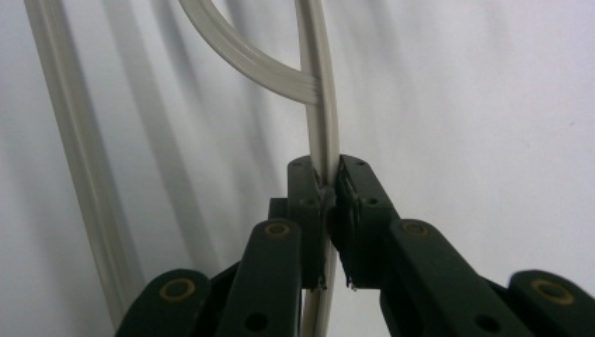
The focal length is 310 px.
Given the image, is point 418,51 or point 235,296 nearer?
point 235,296

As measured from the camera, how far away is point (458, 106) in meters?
0.183

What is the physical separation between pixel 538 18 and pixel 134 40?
0.243m

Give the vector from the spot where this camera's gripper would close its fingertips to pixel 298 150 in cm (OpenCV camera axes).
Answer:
(-0.8, -1.6, 5.2)

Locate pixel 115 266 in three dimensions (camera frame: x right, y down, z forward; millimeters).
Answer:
(-84, 46, 141)

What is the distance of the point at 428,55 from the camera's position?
180mm

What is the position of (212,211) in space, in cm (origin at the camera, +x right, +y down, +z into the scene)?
(-4.3, 2.2, 15.5)

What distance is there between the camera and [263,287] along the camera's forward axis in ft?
0.179

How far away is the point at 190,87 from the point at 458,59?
0.157 metres

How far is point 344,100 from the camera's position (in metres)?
0.170

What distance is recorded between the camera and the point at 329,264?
3.59 inches

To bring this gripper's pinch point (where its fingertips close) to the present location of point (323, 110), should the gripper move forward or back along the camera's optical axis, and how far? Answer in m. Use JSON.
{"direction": "back", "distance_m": 0.028}

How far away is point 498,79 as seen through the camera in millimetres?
189

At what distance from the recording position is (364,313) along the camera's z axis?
168 mm

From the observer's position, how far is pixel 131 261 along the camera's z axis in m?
0.143

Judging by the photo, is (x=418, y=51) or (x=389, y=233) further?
(x=418, y=51)

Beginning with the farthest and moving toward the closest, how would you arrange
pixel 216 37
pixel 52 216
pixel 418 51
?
pixel 418 51 → pixel 52 216 → pixel 216 37

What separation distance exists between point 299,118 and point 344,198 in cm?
8.8

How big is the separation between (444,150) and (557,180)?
85 mm

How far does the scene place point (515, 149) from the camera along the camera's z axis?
19.0cm

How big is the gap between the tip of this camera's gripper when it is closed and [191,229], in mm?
77

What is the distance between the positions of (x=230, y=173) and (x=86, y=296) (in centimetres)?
8.9

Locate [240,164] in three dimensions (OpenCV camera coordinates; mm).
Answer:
(-29, -2, 158)

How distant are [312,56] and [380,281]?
0.063 meters

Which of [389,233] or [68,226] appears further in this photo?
[68,226]

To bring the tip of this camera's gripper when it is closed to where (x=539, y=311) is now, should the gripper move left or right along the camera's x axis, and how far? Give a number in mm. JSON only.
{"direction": "right", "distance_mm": 33}

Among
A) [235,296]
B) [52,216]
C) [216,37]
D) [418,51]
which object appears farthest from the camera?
[418,51]
